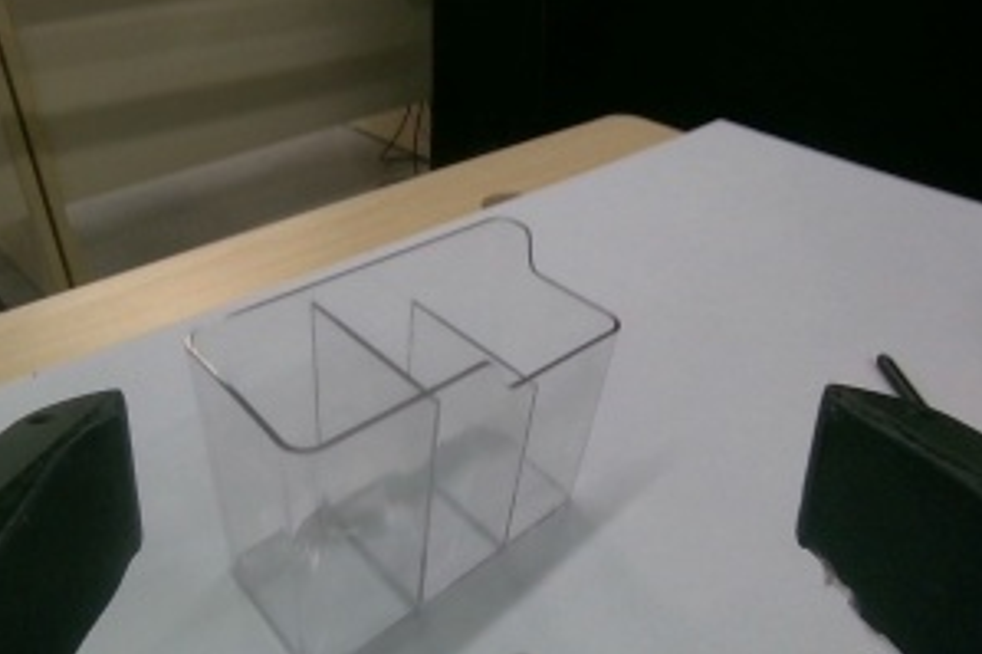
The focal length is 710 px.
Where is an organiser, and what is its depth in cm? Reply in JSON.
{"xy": [408, 432], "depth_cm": 18.2}
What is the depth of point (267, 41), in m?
1.513
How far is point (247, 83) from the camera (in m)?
1.538
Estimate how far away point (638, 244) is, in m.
0.453
